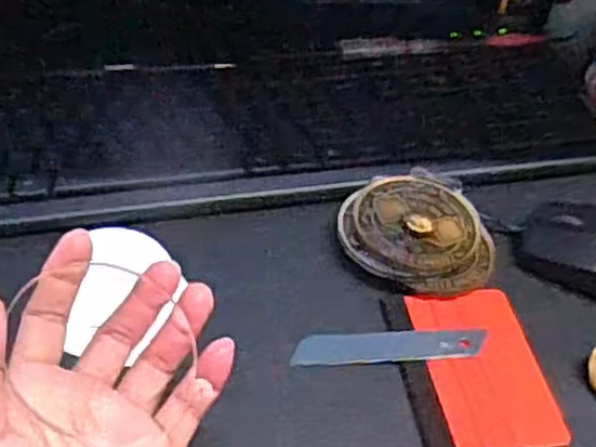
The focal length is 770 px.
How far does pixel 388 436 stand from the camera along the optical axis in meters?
0.385

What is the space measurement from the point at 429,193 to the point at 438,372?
0.122 m

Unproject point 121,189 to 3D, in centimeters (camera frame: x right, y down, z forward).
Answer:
(-11.0, -2.1, 47.6)

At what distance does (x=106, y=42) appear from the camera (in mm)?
530

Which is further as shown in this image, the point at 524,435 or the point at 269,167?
the point at 269,167

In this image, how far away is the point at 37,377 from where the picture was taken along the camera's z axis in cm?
29.5

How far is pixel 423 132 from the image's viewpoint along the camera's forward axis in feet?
1.714

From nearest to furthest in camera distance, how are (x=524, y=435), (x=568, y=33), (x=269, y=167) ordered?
(x=524, y=435)
(x=269, y=167)
(x=568, y=33)

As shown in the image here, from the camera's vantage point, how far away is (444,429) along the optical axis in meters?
0.386

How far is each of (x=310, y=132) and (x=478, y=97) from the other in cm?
13.1

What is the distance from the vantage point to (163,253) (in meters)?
0.443

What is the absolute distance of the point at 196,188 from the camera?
0.481 m

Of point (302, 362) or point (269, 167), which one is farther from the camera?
point (269, 167)

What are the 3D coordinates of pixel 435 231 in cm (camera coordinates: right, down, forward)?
(8.1, 0.4, 46.2)

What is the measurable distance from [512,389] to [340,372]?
0.087 meters

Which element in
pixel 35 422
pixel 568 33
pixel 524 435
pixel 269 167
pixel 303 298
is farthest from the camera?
pixel 568 33

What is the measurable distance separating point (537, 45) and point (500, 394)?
12.10 inches

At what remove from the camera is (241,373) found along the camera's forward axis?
1.311 ft

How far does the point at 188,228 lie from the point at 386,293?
123 mm

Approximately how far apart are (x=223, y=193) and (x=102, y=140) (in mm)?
89

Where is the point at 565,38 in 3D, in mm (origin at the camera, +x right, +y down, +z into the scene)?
(201, -139, 595)

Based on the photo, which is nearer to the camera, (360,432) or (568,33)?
(360,432)

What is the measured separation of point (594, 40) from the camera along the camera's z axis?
23.16 inches
